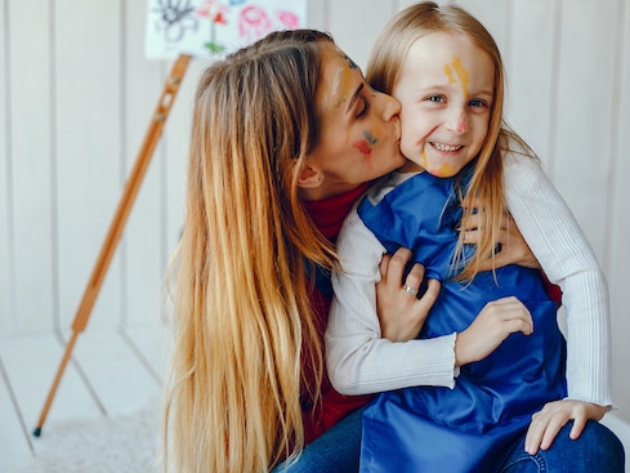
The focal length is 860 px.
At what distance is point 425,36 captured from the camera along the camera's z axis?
1335 millimetres

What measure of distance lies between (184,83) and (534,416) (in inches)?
72.8

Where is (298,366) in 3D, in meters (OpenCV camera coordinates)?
(-0.02, 0.19, 1.28)

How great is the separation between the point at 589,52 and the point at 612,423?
1.54 meters

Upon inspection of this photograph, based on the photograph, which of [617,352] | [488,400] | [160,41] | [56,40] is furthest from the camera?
[617,352]

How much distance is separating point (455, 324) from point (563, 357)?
18 cm

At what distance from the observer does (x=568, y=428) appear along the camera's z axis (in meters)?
1.18

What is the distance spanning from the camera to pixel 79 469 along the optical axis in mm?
1814

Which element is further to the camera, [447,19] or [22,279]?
[22,279]

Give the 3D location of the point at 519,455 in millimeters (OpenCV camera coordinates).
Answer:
(290, 310, 1212)

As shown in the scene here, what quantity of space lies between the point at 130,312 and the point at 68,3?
982 mm

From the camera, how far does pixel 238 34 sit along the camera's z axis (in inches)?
82.4

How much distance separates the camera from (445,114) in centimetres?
132

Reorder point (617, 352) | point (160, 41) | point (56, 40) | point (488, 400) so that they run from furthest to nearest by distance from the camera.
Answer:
point (617, 352) → point (56, 40) → point (160, 41) → point (488, 400)

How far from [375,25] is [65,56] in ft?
3.29

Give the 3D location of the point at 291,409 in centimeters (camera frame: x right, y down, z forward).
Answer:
(-3, 26, 131)

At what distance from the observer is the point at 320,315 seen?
1.42 meters

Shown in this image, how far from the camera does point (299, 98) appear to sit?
1.30 m

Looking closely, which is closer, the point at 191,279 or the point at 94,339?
the point at 191,279

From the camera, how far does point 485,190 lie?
1.32 metres

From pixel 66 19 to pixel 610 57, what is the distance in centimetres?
189

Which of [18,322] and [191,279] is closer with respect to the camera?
[191,279]

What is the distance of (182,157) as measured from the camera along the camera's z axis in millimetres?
2806
